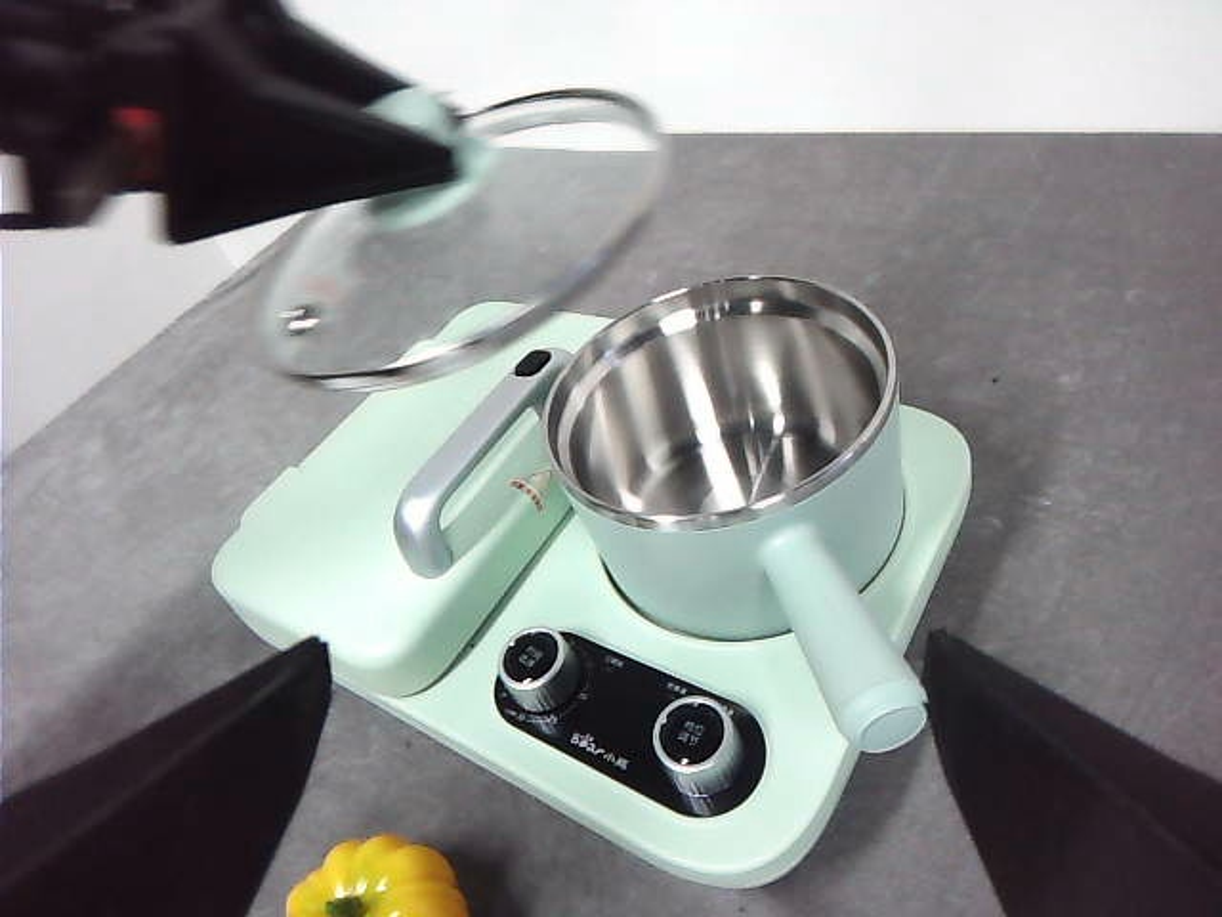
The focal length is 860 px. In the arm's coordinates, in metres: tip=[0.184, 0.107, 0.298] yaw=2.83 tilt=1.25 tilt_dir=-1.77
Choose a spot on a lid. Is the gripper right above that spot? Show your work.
Lid: at (340, 285)
Where the gripper would land: below the picture
Error right in the picture ≈ -0.121 m
Error up in the picture ≈ 0.212 m
Picture right, in the arm's axes = (cos(yaw), sin(yaw)) = (cos(2.83), sin(2.83)) = (-0.952, 0.307)
Picture up, in the arm's axes = (-sin(yaw), cos(yaw)) = (-0.307, -0.952)
Move = error right * picture right + error up * picture up = -0.121 * (-0.952, 0.307) + 0.212 * (-0.307, -0.952) = (0.050, -0.239) m
Target = tip + move = (0.184, 0.107) + (0.050, -0.239) = (0.234, -0.132) m
Length of the move = sqrt(0.050^2 + (-0.239)^2) = 0.244 m
Lined up (within 0.02 m)? 0.244 >= 0.02, so no
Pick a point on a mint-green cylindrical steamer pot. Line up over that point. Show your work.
Mint-green cylindrical steamer pot: at (722, 425)
Where the gripper would land: below the picture
Error right in the picture ≈ -0.006 m
Error up in the picture ≈ 0.271 m
Picture right, in the arm's axes = (cos(yaw), sin(yaw)) = (cos(2.83), sin(2.83)) = (-0.952, 0.307)
Picture up, in the arm's axes = (-sin(yaw), cos(yaw)) = (-0.307, -0.952)
Move = error right * picture right + error up * picture up = -0.006 * (-0.952, 0.307) + 0.271 * (-0.307, -0.952) = (-0.077, -0.260) m
Target = tip + move = (0.184, 0.107) + (-0.077, -0.260) = (0.107, -0.153) m
Length of the move = sqrt((-0.077)^2 + (-0.260)^2) = 0.271 m
Lined up to begin with (within 0.02 m)? 0.271 >= 0.02, so no
